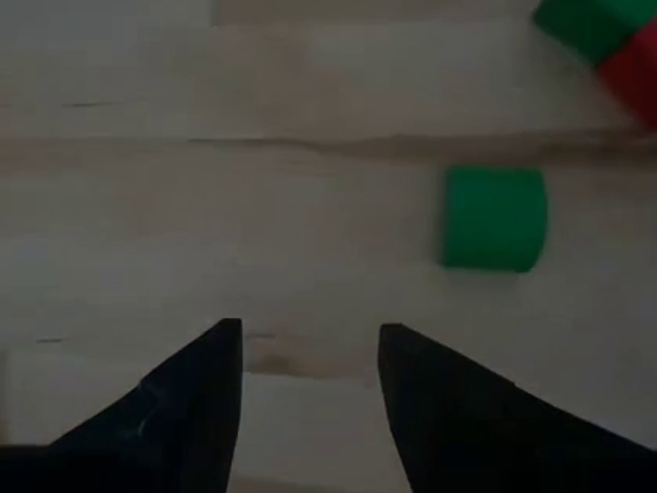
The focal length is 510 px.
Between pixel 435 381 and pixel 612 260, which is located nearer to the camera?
pixel 435 381

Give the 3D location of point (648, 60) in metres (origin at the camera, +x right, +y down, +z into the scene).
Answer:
(0.098, -0.057, 0.171)

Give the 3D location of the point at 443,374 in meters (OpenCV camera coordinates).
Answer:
(0.017, 0.019, 0.081)

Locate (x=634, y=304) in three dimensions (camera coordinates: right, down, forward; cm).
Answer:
(10.9, 2.1, 19.7)

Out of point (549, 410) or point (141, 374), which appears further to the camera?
point (141, 374)

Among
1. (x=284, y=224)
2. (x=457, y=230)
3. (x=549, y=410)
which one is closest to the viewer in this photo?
(x=549, y=410)

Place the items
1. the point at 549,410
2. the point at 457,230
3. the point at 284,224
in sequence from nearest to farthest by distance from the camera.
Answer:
the point at 549,410
the point at 457,230
the point at 284,224

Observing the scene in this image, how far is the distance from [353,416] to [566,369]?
0.080 meters

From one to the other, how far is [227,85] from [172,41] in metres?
0.031

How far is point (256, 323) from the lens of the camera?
0.204 m

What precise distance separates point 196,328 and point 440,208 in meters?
0.107

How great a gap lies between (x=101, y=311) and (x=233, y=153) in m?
0.087

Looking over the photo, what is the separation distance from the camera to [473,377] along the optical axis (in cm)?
8.0

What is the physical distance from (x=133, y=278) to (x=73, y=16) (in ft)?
0.378

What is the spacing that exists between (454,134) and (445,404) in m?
0.143

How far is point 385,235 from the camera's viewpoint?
0.202 meters

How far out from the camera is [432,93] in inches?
7.92

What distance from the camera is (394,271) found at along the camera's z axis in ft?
0.661

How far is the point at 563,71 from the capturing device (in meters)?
0.199

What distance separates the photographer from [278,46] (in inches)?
8.04

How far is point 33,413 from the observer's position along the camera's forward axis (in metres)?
0.209

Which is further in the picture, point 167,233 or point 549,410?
point 167,233

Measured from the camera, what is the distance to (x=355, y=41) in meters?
0.203
